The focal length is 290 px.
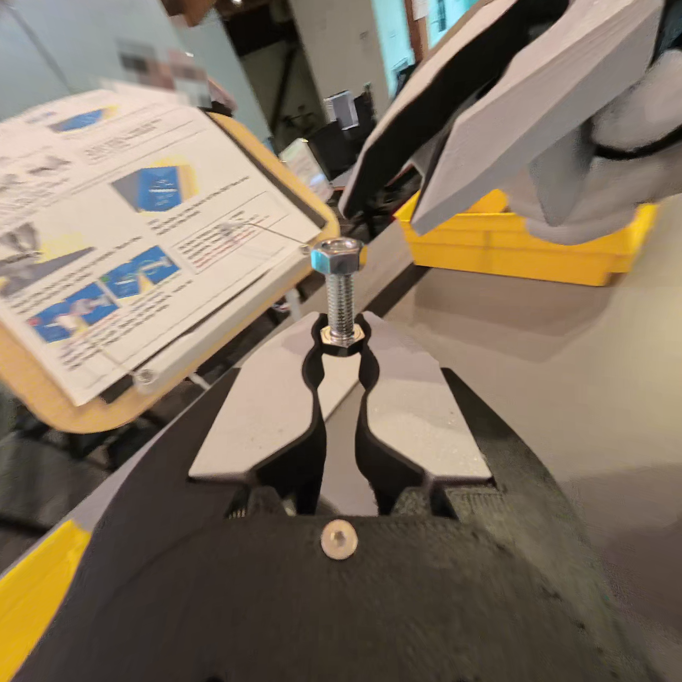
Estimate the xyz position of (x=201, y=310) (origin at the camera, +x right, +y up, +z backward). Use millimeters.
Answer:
(-134, 29, -276)

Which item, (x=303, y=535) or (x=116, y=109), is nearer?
(x=303, y=535)

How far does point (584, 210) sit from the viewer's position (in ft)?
0.426

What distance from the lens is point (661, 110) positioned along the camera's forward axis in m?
0.077

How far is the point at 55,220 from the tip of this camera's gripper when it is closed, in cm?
31.5

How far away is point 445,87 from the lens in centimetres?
10.6

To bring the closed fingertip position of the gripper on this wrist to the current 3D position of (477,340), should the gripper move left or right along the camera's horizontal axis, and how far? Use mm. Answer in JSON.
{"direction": "right", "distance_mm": 173}

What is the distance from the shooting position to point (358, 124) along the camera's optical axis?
3160 mm

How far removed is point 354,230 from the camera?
11.441ft

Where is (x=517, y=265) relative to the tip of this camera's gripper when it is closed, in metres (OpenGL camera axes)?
(0.245, 0.095, -0.254)

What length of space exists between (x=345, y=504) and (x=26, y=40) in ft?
15.679

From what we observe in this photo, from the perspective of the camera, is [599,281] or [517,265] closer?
[599,281]

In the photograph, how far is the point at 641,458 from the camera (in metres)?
0.228

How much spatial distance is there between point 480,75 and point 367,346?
11.2 cm

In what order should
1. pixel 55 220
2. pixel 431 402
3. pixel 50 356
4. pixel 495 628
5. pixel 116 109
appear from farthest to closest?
pixel 116 109
pixel 55 220
pixel 50 356
pixel 431 402
pixel 495 628

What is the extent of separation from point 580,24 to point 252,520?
5.15 inches

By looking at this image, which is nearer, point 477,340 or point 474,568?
point 474,568

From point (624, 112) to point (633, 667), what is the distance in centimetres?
12.5

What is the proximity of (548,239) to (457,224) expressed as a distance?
277 mm

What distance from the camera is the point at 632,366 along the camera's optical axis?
10.93 inches

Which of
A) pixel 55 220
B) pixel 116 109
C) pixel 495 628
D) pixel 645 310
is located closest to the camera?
pixel 495 628

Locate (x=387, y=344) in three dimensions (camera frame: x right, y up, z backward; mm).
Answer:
(17, -1, -105)

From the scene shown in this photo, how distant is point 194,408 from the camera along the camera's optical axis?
3.10 inches

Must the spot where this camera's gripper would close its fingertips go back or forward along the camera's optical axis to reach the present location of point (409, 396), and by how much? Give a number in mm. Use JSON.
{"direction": "back", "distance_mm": 60}

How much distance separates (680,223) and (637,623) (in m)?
0.469

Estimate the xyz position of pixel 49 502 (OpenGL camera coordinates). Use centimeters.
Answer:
(-211.7, -116.9, -207.6)

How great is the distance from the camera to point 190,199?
12.09 inches
